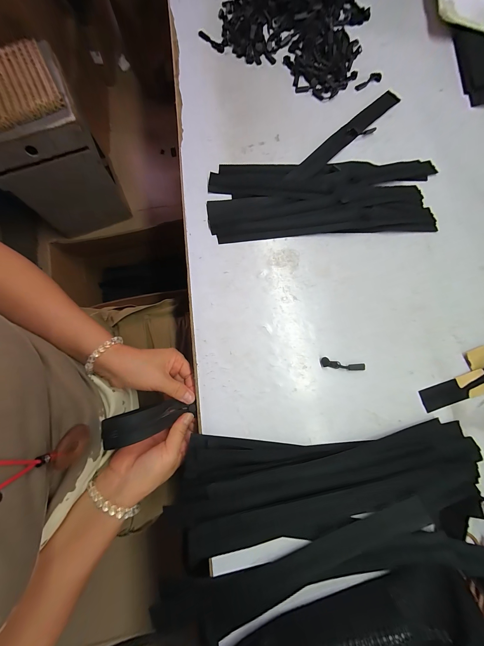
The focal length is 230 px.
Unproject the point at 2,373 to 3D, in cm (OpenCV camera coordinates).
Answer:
(-17.6, 3.7, 17.0)

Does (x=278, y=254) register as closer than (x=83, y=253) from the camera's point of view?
Yes

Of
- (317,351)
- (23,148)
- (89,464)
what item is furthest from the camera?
(23,148)

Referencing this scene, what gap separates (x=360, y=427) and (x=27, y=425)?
14.12 inches

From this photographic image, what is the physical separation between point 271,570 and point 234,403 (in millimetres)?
194

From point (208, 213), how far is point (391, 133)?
0.361 m

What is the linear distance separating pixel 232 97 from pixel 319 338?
45.0 cm

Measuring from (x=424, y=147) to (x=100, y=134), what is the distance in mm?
1488

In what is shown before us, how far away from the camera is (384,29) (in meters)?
0.470

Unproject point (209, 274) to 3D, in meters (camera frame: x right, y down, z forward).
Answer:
(-0.049, -0.073, 0.353)

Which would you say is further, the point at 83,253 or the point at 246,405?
the point at 83,253

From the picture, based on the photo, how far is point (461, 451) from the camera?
0.987ft

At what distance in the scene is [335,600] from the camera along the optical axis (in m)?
0.269

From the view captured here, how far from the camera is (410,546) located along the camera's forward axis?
0.278m

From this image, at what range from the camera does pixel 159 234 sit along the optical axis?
3.101 feet

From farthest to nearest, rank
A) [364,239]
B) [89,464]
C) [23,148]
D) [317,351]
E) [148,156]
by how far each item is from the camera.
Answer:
[148,156] → [23,148] → [364,239] → [317,351] → [89,464]

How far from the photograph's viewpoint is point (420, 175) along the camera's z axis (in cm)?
39.5

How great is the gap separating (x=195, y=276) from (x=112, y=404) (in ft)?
0.689

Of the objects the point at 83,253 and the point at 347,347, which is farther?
the point at 83,253

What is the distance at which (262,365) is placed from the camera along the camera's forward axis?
0.330m

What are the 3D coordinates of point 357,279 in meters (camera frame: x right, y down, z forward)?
(0.180, -0.069, 0.362)

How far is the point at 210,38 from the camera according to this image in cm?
43.8

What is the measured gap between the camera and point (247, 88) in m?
0.417
